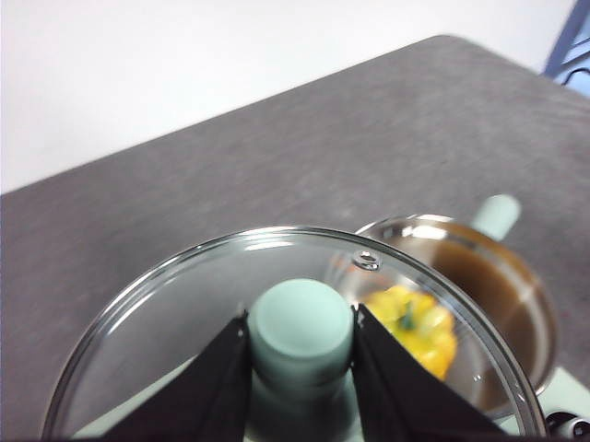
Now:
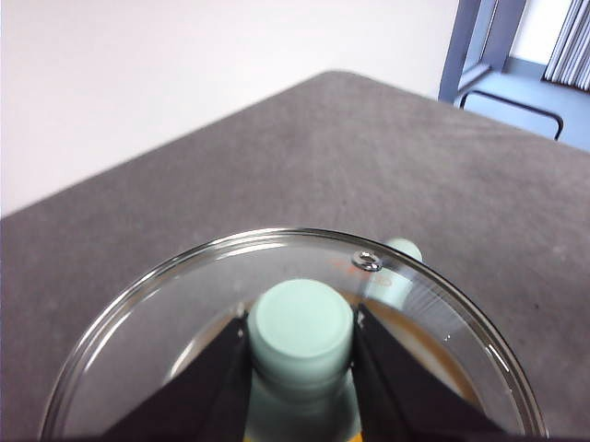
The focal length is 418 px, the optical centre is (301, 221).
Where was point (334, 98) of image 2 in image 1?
[444, 62]
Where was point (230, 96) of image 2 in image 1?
[350, 51]
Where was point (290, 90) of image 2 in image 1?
[403, 50]
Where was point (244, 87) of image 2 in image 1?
[364, 43]
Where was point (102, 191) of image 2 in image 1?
[241, 124]
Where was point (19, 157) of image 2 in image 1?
[186, 88]
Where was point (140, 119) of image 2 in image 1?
[276, 65]
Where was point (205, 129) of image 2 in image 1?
[324, 79]
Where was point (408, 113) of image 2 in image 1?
[516, 86]
